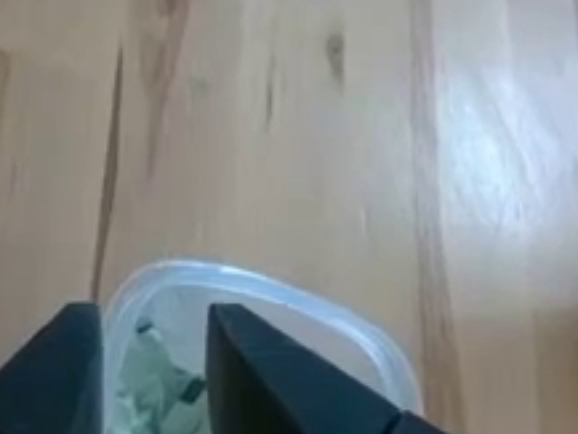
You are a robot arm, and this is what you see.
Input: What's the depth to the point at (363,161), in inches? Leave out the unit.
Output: 12
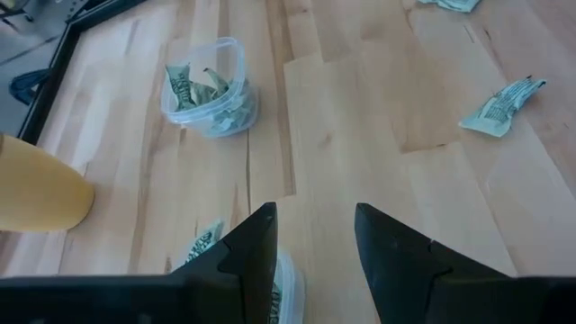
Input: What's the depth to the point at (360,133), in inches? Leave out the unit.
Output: 10
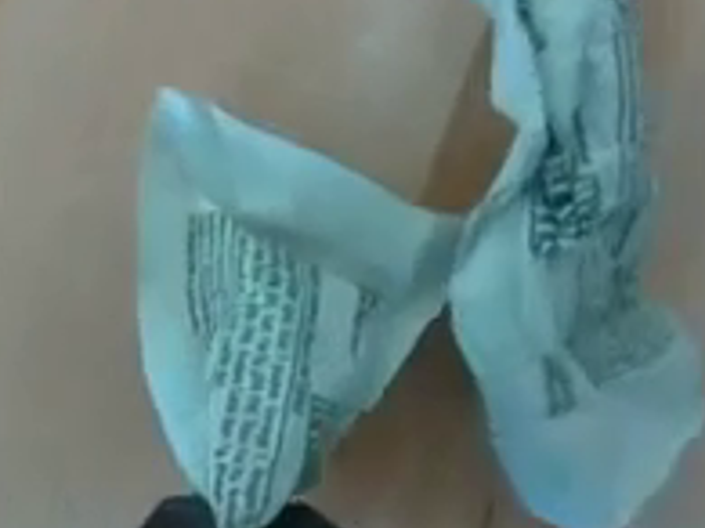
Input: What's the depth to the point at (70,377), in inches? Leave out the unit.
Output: 4
